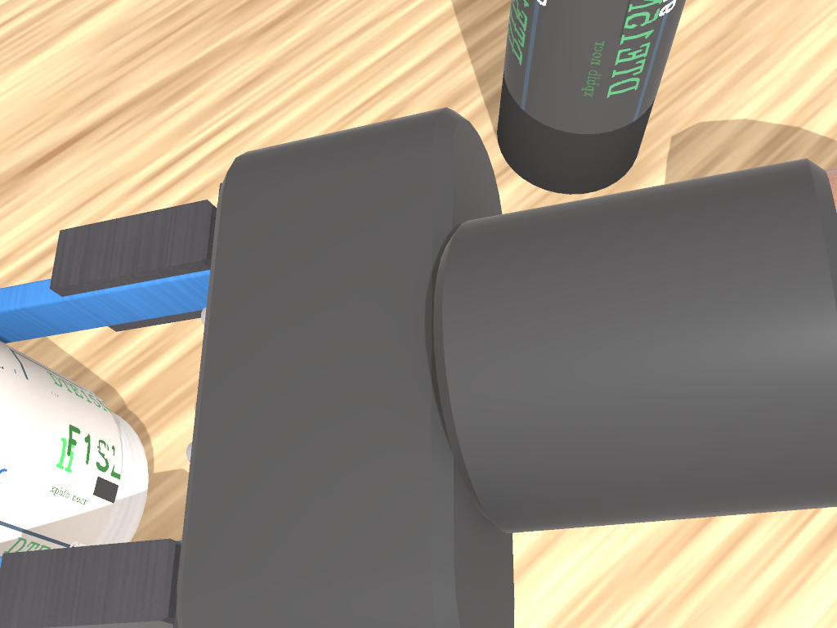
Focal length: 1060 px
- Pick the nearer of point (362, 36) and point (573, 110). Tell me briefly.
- point (573, 110)
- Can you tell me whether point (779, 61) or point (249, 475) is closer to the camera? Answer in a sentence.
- Point (249, 475) is nearer the lens.
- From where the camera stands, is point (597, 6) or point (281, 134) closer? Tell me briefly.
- Closer: point (597, 6)
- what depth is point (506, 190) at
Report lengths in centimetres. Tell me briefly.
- Looks like 43.3 cm.
